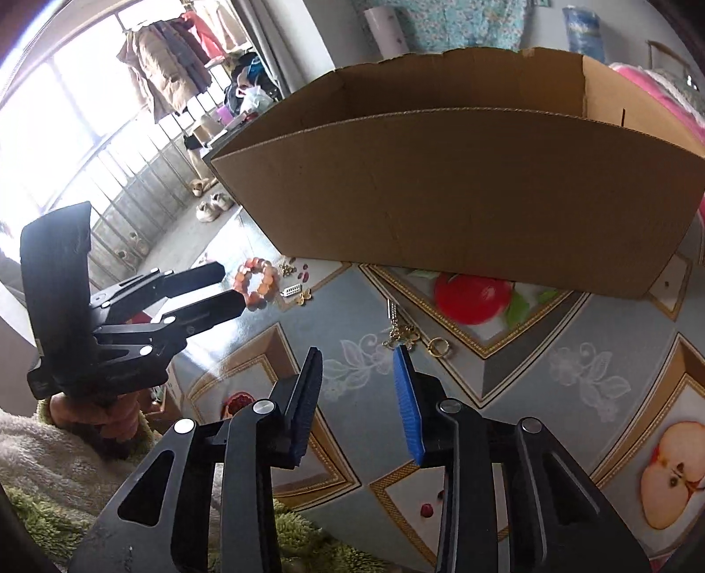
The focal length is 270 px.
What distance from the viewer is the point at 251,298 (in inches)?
8.74

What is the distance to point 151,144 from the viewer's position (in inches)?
61.98

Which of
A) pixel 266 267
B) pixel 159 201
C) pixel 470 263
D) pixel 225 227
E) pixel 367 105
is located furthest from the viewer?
pixel 159 201

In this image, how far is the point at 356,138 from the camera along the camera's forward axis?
0.107 m

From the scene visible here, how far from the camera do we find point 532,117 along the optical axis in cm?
6.5

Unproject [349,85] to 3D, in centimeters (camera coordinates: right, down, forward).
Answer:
(-0.5, -24.4, 26.4)

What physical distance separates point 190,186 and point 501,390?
8.428 feet

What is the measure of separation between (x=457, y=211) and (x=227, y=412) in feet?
0.657

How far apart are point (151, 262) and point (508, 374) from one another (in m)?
2.237

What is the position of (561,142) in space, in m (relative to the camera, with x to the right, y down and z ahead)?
(0.076, -0.053, 0.067)

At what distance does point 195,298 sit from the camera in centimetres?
27.1

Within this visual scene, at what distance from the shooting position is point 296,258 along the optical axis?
0.238 metres

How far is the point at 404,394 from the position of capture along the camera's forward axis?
91 mm

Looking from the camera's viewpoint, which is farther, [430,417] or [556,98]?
[556,98]

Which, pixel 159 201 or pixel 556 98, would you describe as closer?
pixel 556 98

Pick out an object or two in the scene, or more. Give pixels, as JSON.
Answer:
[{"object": "ring", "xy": [437, 346]}, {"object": "gold chain", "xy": [399, 328]}]

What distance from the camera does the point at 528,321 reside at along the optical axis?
133 millimetres

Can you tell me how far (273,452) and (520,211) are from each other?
0.443 feet
